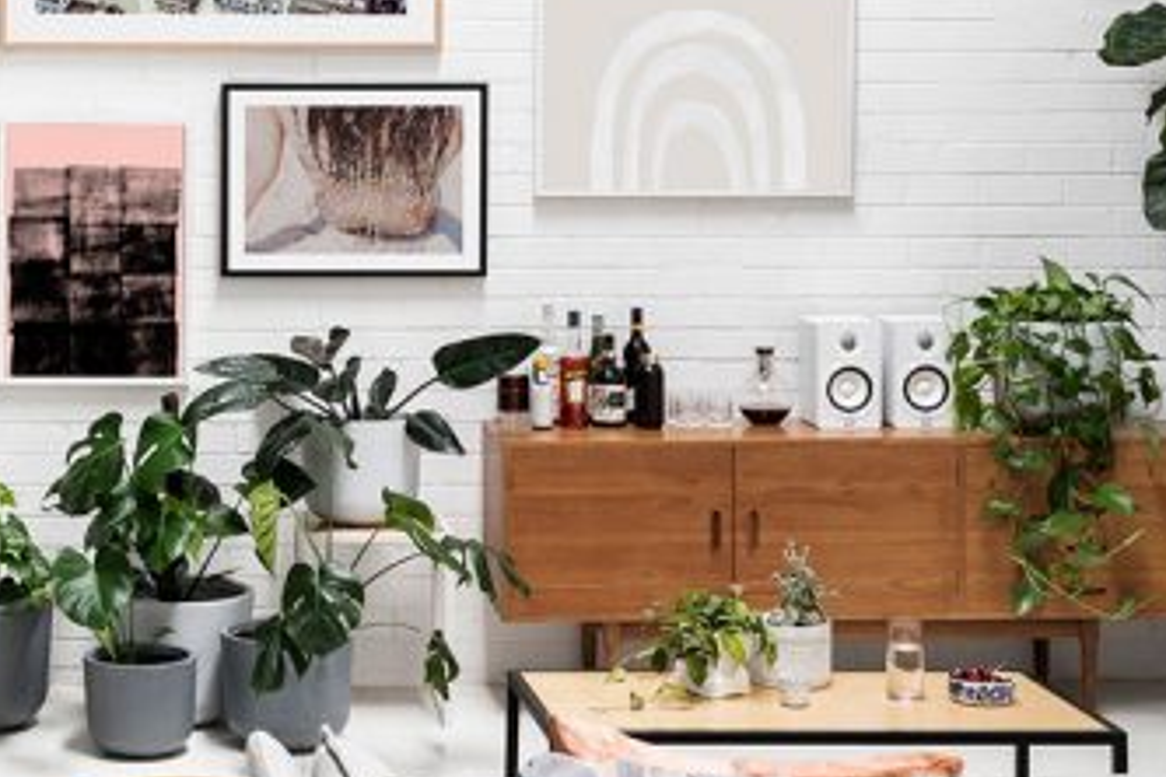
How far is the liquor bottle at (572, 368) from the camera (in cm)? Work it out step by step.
Edges: (577, 308), (571, 428)
Physical size ≈ 34.2 cm
Apparent size = √((577 − 571)² + (428 − 308)²) = 120 px
Focal length ≈ 2380 px
Distance = focal length × physical size / apparent size = 2380 × 34.2 / 120 = 678.3 cm
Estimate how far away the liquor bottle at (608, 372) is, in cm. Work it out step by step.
Edges: (600, 317), (596, 427)
Physical size ≈ 31.2 cm
Apparent size = √((600 − 596)² + (427 − 317)²) = 110 px
Distance = focal length × physical size / apparent size = 2380 × 31.2 / 110 = 675.1 cm
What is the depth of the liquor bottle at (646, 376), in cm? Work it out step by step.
Edges: (634, 306), (651, 431)
Physical size ≈ 35.5 cm
Apparent size = √((651 − 634)² + (431 − 306)²) = 126 px
Distance = focal length × physical size / apparent size = 2380 × 35.5 / 126 = 670.6 cm
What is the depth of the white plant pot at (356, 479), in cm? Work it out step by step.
Edges: (306, 464), (421, 464)
Physical size ≈ 31.3 cm
Apparent size = 421 − 306 = 115 px
Distance = focal length × physical size / apparent size = 2380 × 31.3 / 115 = 647.8 cm
